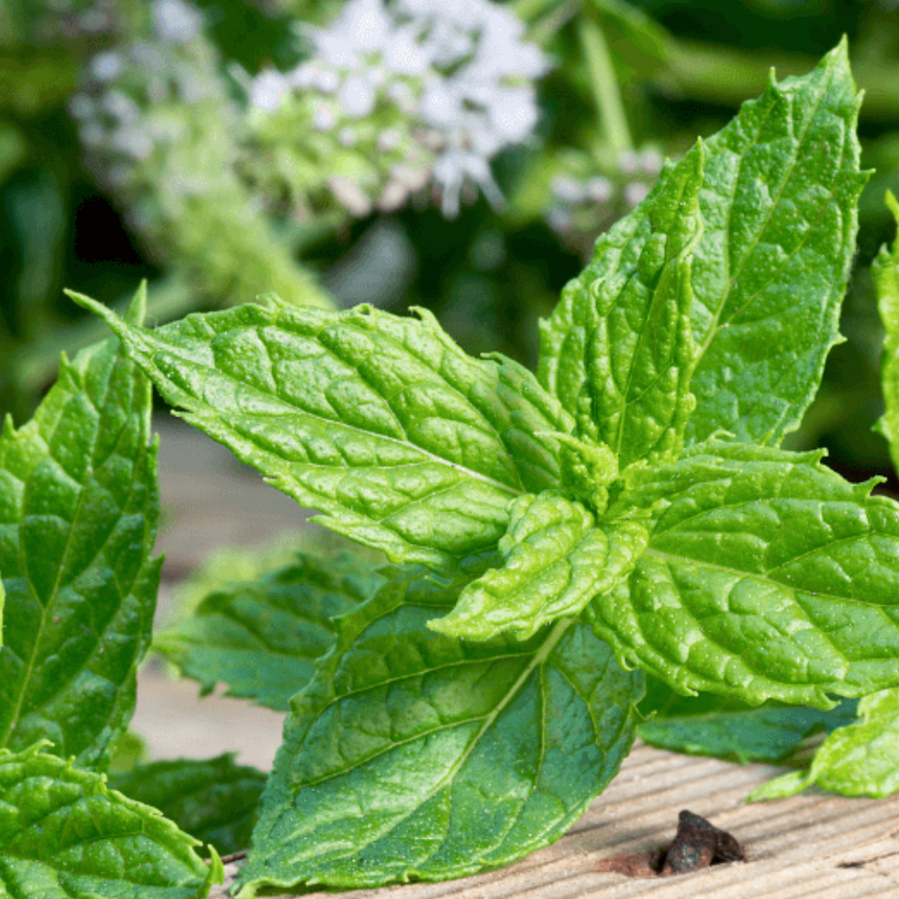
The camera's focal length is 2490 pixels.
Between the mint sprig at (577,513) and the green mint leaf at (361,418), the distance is 2.6 cm.
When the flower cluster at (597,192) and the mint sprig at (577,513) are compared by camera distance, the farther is the flower cluster.
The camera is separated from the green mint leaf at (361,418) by 27.6 cm.
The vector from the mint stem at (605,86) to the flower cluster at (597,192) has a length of 2.7 cm.
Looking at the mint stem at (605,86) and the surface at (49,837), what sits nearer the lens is the surface at (49,837).
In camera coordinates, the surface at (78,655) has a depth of 28.9 cm.
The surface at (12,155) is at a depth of 60.7 cm.
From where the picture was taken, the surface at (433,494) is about 27.7 cm away.
